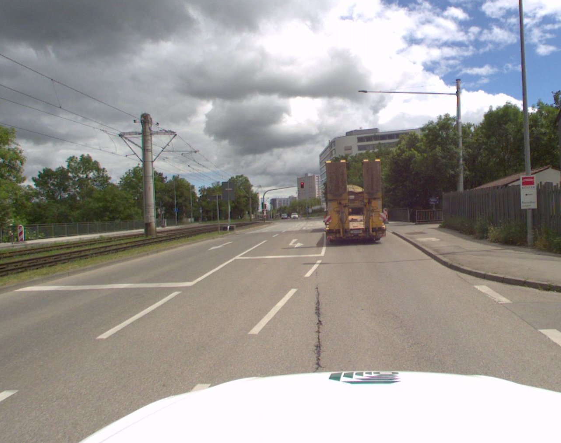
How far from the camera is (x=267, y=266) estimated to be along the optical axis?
12.0 m

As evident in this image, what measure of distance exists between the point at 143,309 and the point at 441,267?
6.73 metres

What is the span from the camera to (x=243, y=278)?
10.2 metres

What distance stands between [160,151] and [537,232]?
25.9m

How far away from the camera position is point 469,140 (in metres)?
31.3

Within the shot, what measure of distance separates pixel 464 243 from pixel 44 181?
227ft

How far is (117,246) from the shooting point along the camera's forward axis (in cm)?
2387

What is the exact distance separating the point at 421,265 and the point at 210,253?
8.95 metres

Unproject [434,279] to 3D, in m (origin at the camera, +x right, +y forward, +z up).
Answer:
(3.25, 8.48, -1.20)

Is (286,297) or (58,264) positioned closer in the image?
(286,297)

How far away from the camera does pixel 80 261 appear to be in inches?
632

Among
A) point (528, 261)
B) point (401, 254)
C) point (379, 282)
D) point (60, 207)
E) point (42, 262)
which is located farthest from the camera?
point (60, 207)

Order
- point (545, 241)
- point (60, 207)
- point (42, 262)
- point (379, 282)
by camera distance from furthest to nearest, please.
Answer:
point (60, 207)
point (42, 262)
point (545, 241)
point (379, 282)

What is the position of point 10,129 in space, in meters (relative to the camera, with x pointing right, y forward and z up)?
(-20.49, 37.74, 7.16)

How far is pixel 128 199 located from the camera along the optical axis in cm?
6296

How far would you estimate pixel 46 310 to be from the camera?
7.68 meters

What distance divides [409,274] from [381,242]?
331 inches

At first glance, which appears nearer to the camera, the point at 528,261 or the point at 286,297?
the point at 286,297

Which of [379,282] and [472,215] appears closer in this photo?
[379,282]

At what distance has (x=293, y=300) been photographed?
7.31m

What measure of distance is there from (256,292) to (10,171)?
37.3 meters

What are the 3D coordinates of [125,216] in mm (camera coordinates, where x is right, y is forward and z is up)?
(-19665, 61353, 728)

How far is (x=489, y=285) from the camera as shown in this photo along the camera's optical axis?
7.70 meters
